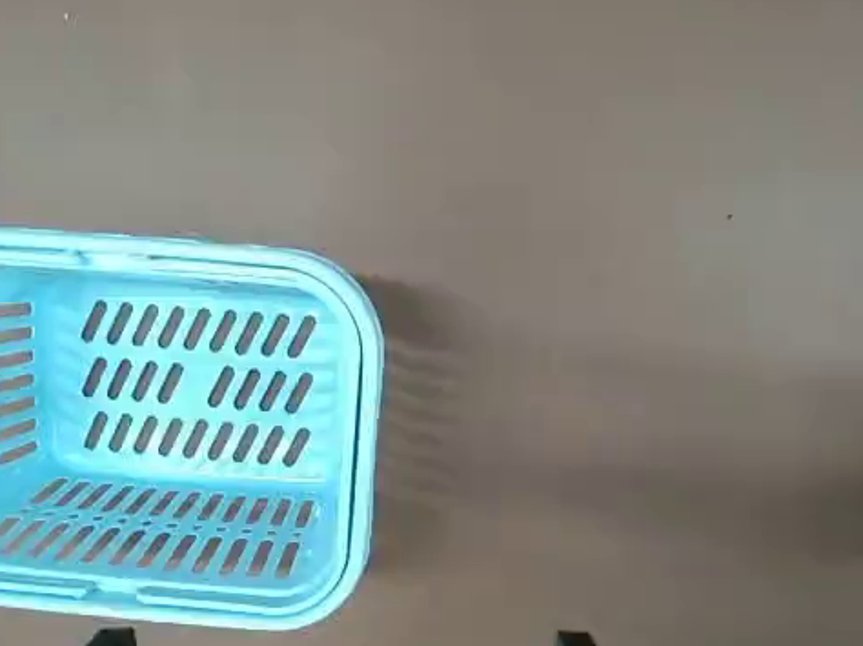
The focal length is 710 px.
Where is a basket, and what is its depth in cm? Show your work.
Pixel: (350, 332)
Opposite edges: (92, 613), (117, 235)
Size in the image = √((117 - 92)² + (613 - 235)²) = 379 px
Real size ≈ 23.5 cm
Distance = focal length · real size / size in the image = 710 · 23.5 / 379 = 44.0 cm
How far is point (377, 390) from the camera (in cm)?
41.1
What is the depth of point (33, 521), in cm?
52.2
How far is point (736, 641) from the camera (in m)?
0.626
